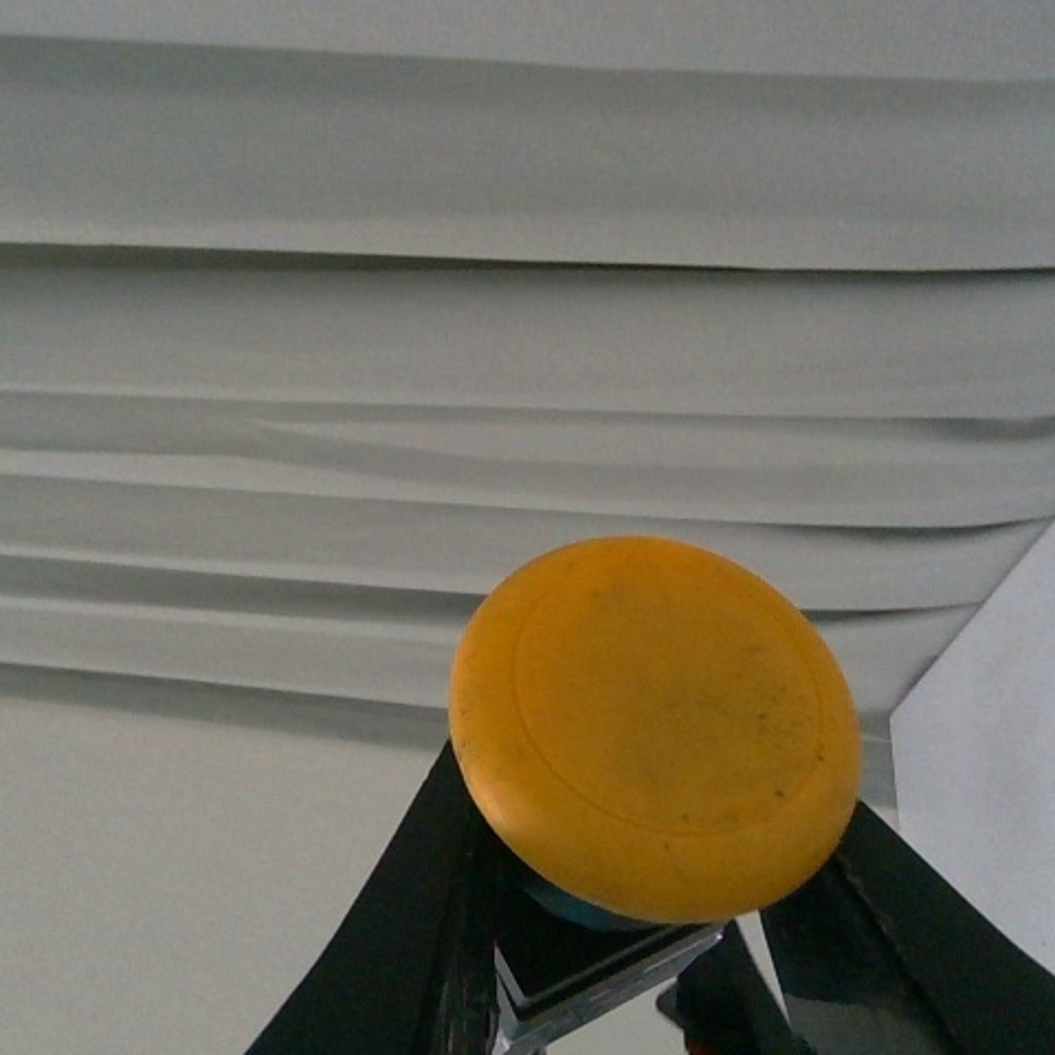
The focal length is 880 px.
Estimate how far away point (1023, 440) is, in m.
0.520
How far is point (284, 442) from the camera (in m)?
0.549
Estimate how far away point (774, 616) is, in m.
0.079
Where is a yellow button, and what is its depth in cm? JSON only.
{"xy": [658, 741], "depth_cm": 7.1}
